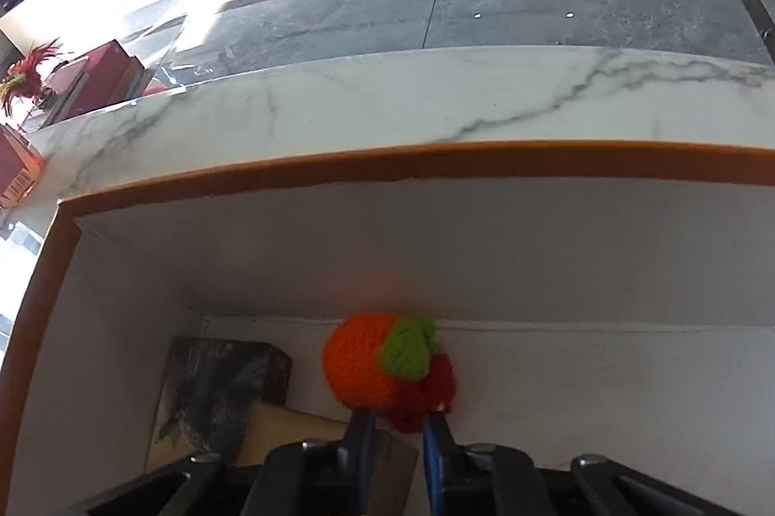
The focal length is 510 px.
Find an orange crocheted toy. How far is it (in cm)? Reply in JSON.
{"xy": [384, 365], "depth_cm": 17.8}
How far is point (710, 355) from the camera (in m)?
0.187
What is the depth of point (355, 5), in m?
1.065
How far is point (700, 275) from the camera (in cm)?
15.3
